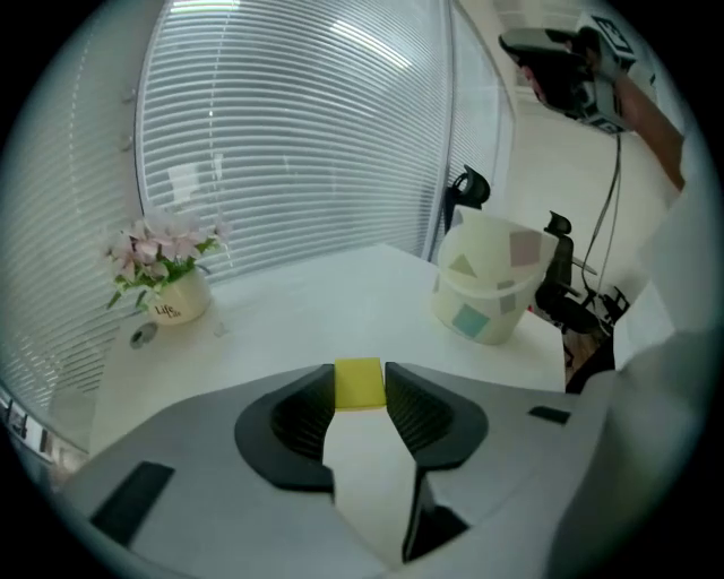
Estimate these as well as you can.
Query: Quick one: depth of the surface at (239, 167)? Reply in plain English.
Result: Roughly 0.264 meters.
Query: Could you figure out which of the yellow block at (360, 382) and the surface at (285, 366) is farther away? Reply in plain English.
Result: That would be the surface at (285, 366).
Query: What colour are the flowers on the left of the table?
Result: Pale pink
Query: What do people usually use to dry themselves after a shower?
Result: A towel
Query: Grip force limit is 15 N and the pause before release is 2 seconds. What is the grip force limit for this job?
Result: 15 N
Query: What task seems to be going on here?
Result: A gripper is holding a small block above a white table.
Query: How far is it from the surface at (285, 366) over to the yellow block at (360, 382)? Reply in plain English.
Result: They're about 0.138 meters apart.
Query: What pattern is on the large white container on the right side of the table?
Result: Coloured geometric shapes
